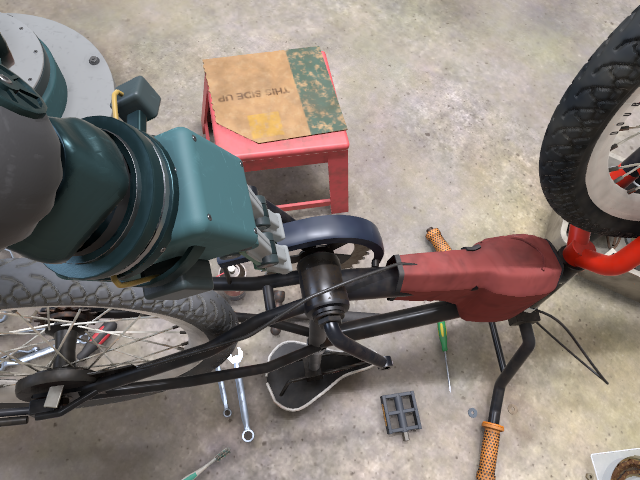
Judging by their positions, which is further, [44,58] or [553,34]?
[553,34]

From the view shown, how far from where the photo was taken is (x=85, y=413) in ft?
3.018

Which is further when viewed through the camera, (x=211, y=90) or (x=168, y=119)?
(x=168, y=119)

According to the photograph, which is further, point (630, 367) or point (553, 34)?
point (553, 34)

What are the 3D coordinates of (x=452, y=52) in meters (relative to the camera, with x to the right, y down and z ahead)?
(0.386, -0.546, 1.405)

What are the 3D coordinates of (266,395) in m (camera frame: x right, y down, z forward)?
(-0.107, 0.312, 0.968)

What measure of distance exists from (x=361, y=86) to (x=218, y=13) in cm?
46.2

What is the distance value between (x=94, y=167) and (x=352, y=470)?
34.28 inches

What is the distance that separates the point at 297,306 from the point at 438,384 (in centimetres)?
57.2

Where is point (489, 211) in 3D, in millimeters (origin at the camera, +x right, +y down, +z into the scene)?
(422, -71, 1200)

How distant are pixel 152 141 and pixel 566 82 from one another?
1.455 meters

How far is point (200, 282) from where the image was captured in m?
0.311

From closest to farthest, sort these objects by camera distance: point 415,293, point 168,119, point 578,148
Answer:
point 578,148 < point 415,293 < point 168,119

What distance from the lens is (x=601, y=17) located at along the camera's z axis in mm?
1537

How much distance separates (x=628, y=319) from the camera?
1.122 meters

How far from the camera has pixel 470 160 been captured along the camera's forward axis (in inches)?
49.46

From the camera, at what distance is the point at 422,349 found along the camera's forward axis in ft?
3.415

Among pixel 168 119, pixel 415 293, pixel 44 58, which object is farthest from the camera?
pixel 168 119

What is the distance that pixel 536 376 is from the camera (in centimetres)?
104.4

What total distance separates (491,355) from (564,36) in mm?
1049

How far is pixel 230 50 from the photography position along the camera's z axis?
4.323 feet

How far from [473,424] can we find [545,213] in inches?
22.06

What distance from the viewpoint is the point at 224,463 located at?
911 millimetres
